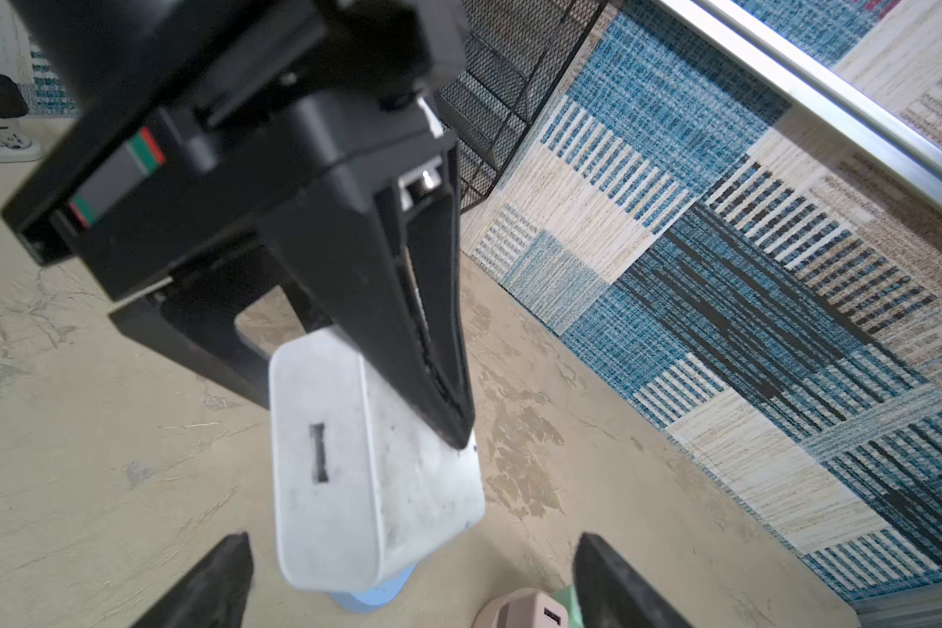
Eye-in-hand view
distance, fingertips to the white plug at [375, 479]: 2.5 cm
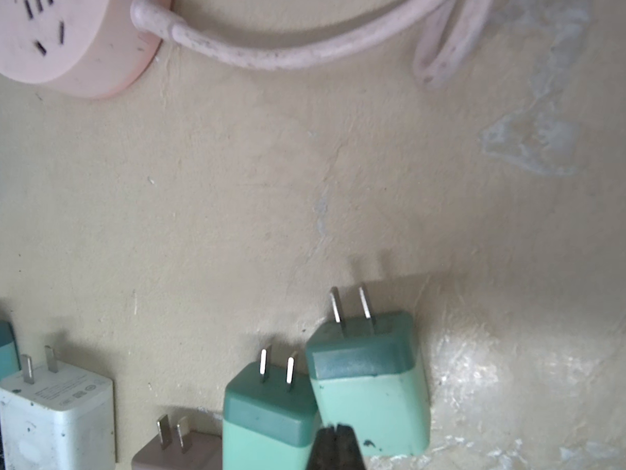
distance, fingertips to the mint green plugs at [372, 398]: 3.1 cm
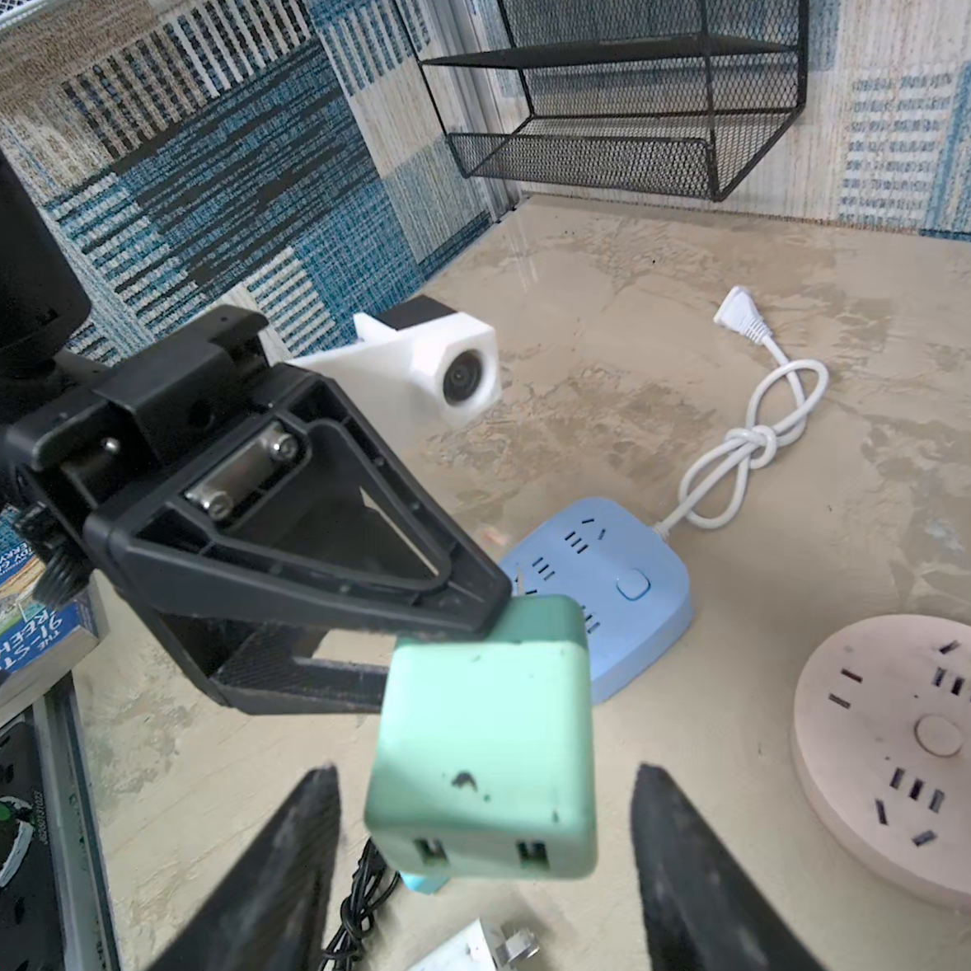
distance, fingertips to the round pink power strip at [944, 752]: 21.9 cm
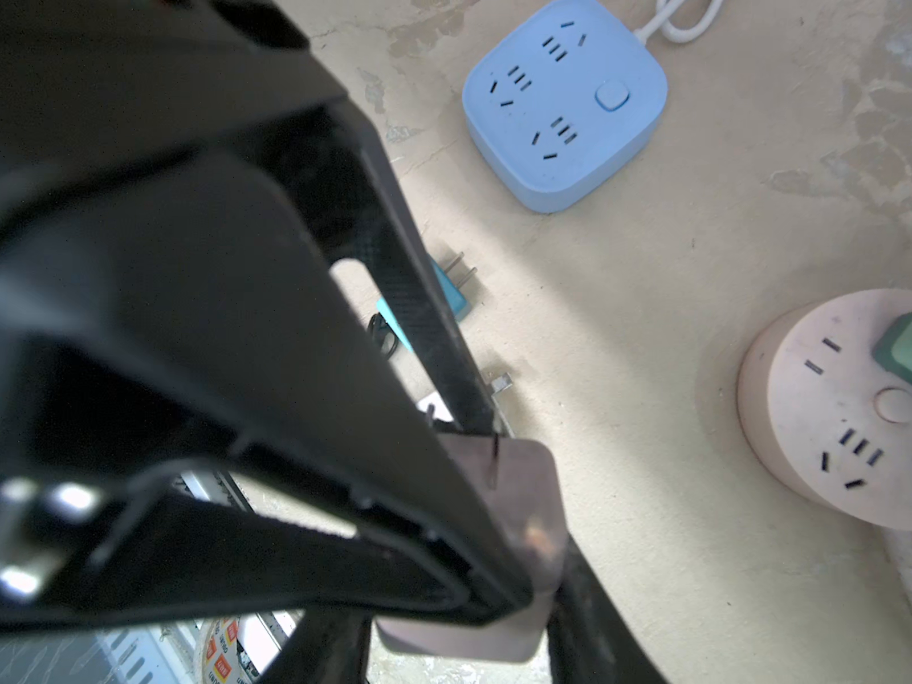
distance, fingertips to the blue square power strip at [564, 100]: 22.7 cm
